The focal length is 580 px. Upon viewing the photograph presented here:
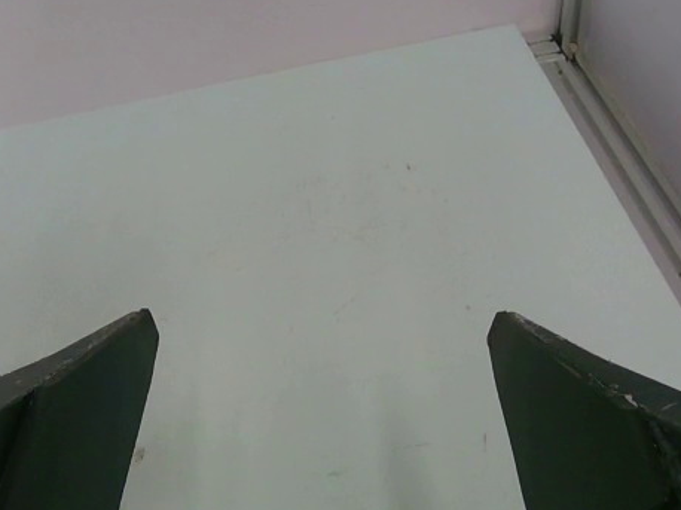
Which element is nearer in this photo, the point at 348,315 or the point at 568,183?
the point at 348,315

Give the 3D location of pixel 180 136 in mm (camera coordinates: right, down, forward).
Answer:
(-191, -142, 689)

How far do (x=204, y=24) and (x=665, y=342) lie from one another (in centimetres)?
59.1

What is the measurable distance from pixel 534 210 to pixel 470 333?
14.5cm

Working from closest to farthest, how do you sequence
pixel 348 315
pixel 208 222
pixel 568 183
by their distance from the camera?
1. pixel 348 315
2. pixel 568 183
3. pixel 208 222

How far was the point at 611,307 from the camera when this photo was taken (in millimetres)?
449

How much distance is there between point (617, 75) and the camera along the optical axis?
0.644m

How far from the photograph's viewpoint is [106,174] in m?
0.664

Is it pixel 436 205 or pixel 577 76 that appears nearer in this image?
pixel 436 205

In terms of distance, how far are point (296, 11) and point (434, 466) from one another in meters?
0.539

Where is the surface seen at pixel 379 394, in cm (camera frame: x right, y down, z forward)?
(2.9, 10.4, 43.2)

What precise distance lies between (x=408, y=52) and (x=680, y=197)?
1.163 ft

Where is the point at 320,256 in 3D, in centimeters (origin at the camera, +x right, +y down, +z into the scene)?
(-1.9, 0.1, 53.0)

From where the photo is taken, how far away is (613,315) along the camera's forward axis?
44.4 centimetres

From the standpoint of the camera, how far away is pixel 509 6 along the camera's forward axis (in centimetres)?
71.0

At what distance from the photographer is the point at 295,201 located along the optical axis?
0.583 metres

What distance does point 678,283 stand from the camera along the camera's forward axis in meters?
0.470

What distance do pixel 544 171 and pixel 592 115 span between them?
0.405 ft

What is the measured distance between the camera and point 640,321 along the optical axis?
1.436 feet

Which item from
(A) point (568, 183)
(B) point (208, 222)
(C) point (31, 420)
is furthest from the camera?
(B) point (208, 222)

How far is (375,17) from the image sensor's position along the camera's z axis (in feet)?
2.317

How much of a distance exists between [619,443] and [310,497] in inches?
13.35

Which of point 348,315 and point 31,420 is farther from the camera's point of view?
point 348,315
